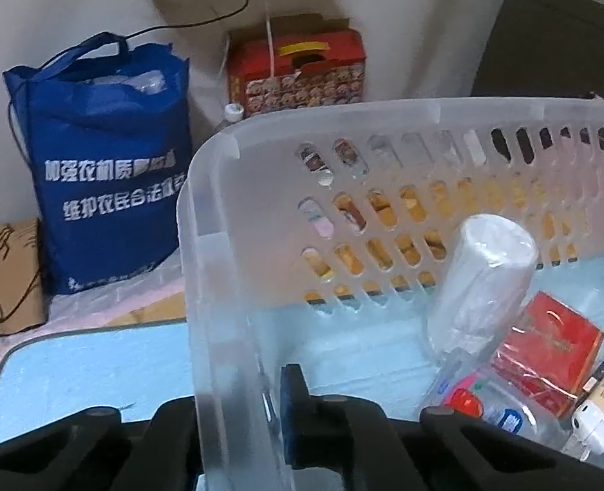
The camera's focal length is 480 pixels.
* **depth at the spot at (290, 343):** 23.9 cm
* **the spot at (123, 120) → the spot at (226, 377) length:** 55.4 cm
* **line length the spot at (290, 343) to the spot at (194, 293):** 11.6 cm
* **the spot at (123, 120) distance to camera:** 58.3 cm
